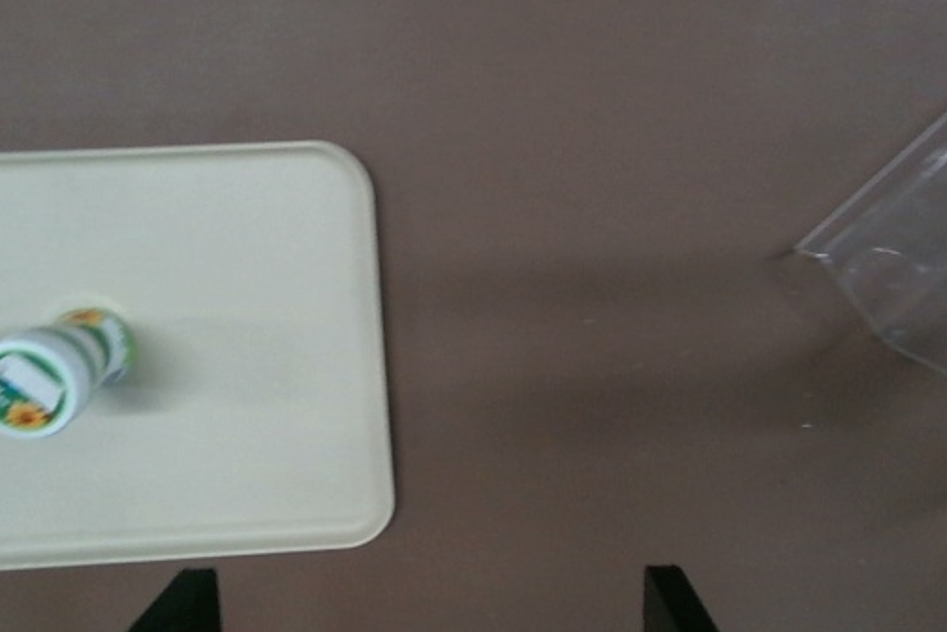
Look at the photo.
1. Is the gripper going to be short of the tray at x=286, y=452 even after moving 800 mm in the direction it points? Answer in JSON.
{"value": false}
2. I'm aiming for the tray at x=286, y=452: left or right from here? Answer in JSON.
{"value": "left"}
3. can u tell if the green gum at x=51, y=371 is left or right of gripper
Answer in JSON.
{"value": "left"}
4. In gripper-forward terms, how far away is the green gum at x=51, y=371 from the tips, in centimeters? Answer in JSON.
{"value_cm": 22.1}
